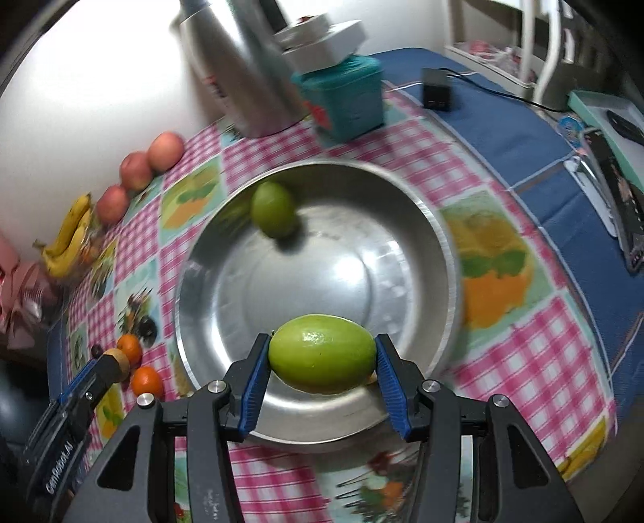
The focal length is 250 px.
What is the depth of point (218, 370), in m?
0.188
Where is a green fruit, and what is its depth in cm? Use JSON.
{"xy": [322, 353], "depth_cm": 9.8}
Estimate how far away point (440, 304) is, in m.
0.149
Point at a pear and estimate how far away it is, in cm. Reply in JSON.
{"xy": [273, 209], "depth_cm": 20.0}
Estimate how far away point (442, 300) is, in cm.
14.8
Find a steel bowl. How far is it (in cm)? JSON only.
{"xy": [443, 225], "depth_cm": 15.5}
